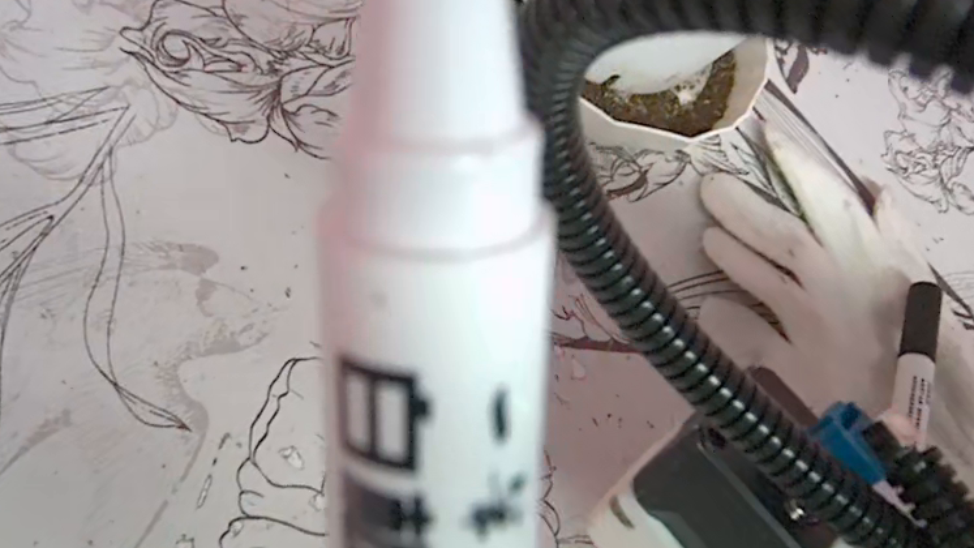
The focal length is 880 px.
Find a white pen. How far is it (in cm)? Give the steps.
Location: (432, 231)
Edge pixels: (331, 362), (546, 362)
Apparent span = 546 - 331 = 215 px
Physical span ≈ 1.2 cm
Depth = focal length * physical span / apparent span = 880 * 1.2 / 215 = 4.9 cm
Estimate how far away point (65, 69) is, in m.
0.259
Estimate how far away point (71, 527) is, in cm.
21.8
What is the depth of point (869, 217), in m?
0.396
